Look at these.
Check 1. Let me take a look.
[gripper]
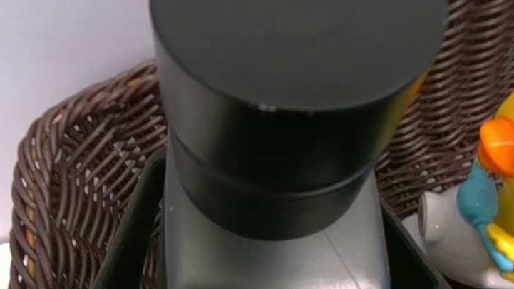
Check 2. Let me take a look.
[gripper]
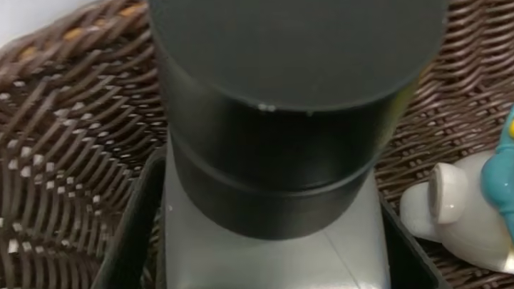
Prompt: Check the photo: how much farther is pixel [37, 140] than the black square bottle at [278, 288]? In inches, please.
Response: Approximately 3.5 inches.

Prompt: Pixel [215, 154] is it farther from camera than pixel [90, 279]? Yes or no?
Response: No.

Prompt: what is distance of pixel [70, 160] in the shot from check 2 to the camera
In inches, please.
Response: Approximately 6.8 inches.

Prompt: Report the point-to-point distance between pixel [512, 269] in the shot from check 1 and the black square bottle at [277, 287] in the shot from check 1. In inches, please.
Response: Approximately 5.3 inches.

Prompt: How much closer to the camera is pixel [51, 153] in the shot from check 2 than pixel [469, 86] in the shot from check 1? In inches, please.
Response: 2.9 inches.

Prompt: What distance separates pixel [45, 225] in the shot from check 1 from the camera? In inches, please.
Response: Approximately 6.4 inches.

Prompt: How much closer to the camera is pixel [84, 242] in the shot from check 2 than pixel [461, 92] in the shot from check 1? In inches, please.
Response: 2.5 inches.

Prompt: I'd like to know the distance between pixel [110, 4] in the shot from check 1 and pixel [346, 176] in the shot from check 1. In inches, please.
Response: Approximately 5.8 inches.

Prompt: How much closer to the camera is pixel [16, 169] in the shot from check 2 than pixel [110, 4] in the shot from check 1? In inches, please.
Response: 0.9 inches.

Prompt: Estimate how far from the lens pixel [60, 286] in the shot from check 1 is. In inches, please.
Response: Approximately 6.3 inches.

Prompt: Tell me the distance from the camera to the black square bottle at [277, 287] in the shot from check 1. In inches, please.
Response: Approximately 2.7 inches.

